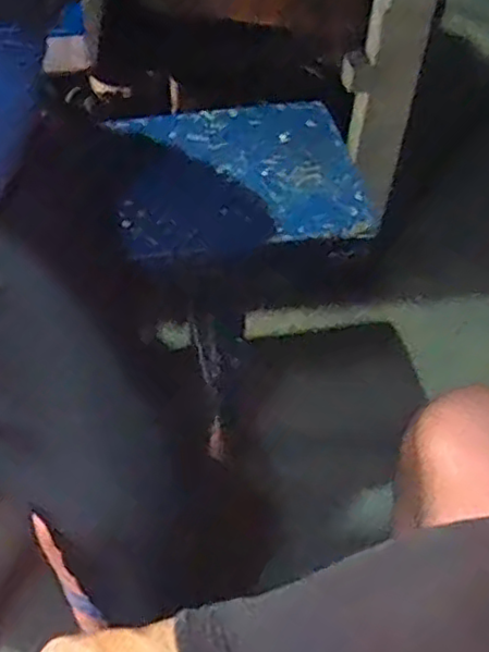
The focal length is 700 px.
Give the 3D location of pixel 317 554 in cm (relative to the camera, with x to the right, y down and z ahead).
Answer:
(9.3, 29.5, 97.5)

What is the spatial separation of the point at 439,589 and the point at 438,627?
22 mm

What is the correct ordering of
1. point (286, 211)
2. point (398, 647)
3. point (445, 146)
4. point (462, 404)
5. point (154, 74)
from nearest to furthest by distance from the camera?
1. point (398, 647)
2. point (462, 404)
3. point (286, 211)
4. point (154, 74)
5. point (445, 146)

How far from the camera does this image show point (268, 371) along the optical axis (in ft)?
3.647

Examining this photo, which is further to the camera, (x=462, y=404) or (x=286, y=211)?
(x=286, y=211)

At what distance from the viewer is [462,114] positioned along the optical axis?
4.655 feet

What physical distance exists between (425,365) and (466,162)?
1.454 feet

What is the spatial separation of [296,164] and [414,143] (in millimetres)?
670

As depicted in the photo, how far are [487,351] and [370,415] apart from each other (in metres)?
0.251

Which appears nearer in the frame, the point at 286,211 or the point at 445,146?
the point at 286,211

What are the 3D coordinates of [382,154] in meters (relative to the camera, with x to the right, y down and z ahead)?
(0.203, -0.256, 1.025)

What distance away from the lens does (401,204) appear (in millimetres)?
1438

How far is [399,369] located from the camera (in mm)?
1203

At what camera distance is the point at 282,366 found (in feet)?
3.703

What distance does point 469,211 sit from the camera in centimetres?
140.9

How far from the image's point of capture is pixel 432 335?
1221 mm

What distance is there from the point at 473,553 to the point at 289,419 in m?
0.658

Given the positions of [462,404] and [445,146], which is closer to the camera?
[462,404]

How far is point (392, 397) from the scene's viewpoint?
1.172m

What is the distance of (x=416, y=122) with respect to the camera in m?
1.355

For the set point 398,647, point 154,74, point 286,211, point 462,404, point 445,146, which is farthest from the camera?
point 445,146

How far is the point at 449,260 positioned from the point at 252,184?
2.651 feet

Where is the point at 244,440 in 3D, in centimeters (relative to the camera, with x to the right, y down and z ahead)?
(-0.2, 15.9, 103.0)
